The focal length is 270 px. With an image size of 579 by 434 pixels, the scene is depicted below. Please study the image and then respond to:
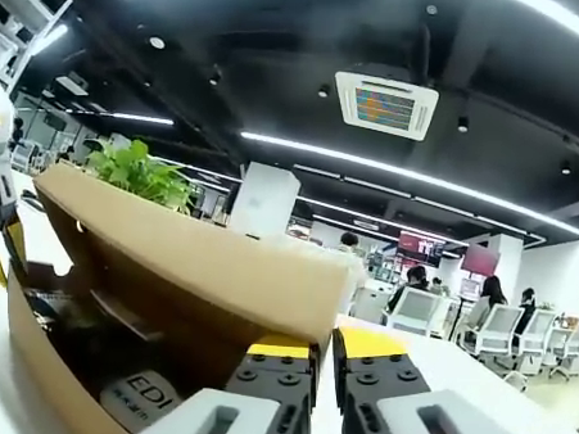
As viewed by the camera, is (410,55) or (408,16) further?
(410,55)

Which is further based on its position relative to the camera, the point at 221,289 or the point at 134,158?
the point at 134,158

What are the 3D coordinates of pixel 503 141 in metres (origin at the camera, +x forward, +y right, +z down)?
(2.253, 2.401, -0.835)

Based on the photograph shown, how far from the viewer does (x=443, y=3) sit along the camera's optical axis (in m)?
1.223

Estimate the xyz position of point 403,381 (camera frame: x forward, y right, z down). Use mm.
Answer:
(63, 32, 49)

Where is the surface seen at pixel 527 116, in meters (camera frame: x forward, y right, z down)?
(1.750, 2.323, -0.985)

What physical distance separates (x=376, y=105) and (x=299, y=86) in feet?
2.987

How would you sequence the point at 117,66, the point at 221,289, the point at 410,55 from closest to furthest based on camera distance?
1. the point at 221,289
2. the point at 410,55
3. the point at 117,66

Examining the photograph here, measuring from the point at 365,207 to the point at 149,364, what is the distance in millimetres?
4721

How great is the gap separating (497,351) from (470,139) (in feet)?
7.886

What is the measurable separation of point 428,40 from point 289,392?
232.3 centimetres

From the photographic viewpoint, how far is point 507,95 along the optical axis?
5.530ft

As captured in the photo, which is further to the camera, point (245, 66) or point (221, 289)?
point (245, 66)

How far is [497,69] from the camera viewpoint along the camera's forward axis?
151.3 cm

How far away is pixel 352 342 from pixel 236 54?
3091 millimetres

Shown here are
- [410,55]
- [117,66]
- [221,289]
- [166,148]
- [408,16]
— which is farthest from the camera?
[166,148]

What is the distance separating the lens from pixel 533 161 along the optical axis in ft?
7.371

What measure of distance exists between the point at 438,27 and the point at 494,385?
2234mm

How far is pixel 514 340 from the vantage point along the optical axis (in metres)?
1.958

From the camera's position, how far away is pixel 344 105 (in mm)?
2627

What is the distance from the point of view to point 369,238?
458.7cm

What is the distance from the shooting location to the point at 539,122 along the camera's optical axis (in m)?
1.707

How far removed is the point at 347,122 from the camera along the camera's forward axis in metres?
2.926
